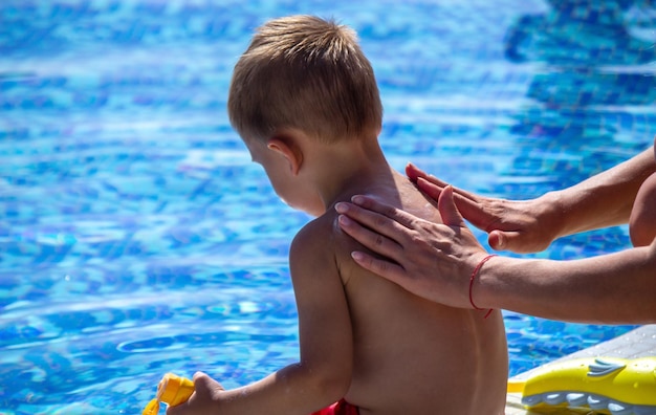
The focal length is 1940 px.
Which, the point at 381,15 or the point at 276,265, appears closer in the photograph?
the point at 276,265

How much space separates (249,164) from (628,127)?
10.8 ft

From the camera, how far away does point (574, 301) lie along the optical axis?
457 centimetres

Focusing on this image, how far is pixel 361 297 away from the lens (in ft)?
16.2

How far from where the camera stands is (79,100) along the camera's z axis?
56.5 feet

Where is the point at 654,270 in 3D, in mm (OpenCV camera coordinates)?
(738, 143, 4398)

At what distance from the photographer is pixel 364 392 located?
5.09m

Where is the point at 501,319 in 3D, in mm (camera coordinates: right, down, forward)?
(482, 310, 5402)

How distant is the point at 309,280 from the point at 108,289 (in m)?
5.18

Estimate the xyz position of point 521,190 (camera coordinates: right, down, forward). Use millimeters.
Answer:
(1270, -114, 12773)

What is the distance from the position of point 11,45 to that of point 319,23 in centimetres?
1579

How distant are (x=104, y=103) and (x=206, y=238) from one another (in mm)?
6080

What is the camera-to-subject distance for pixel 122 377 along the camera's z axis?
7937 millimetres

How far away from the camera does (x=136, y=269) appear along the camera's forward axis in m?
10.4

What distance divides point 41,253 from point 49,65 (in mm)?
8600

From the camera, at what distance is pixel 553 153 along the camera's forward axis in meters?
14.3

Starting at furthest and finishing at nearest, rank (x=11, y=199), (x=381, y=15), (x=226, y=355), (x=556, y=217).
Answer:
(x=381, y=15), (x=11, y=199), (x=226, y=355), (x=556, y=217)

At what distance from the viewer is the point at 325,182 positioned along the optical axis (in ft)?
17.2

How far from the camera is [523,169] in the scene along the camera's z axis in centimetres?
1371

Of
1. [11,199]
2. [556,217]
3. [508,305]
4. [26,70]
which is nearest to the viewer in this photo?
[508,305]

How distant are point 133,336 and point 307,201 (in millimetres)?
3476

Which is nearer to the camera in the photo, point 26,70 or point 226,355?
point 226,355
